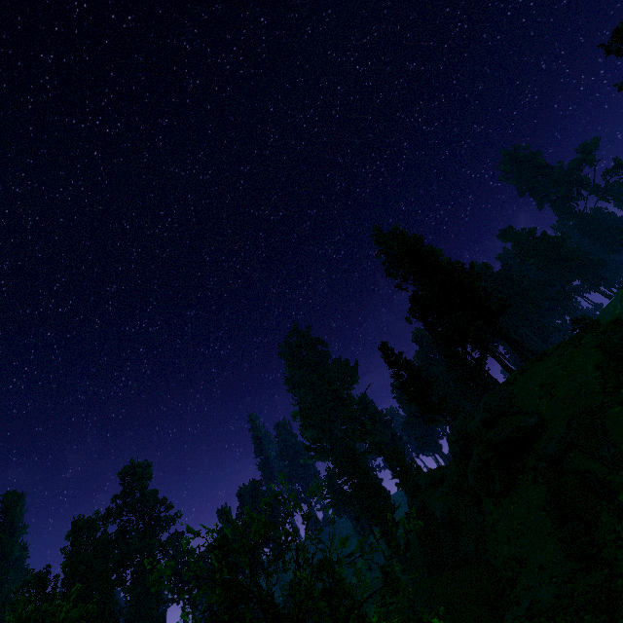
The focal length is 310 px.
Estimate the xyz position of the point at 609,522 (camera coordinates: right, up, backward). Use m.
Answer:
(12.30, -8.69, -12.84)

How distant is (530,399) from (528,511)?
6.15 metres

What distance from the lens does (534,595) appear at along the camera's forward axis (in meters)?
14.5

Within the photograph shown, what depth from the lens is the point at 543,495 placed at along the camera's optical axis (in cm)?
1633

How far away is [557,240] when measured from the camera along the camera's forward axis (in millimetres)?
78375

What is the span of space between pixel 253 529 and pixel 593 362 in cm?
1902

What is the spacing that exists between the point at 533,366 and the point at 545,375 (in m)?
1.97

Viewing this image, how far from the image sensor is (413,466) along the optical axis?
5700 cm

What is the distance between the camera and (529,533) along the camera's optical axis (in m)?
16.9

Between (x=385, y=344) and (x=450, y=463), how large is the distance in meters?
16.9

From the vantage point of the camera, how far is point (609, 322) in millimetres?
18328

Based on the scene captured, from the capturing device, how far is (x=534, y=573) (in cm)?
1539

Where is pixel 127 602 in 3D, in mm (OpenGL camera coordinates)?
(-39343, -61974, -66438)

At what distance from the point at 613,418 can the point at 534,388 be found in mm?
4730

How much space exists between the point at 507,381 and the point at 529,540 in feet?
39.4

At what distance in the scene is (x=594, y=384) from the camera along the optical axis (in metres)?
16.0

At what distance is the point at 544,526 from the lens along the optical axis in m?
15.9

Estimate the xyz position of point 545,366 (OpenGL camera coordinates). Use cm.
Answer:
(1473, -346, -1959)
